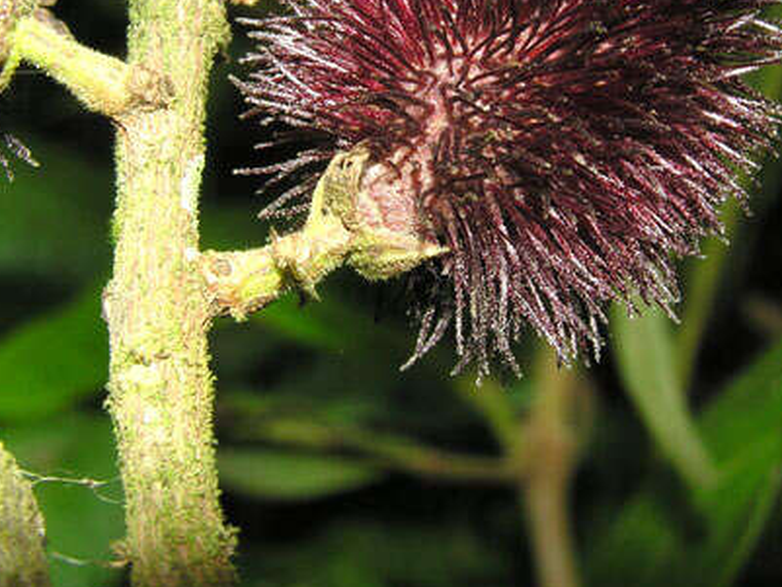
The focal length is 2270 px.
What is the depth value of the green stem at x=86, y=69? -> Depth: 16 cm.
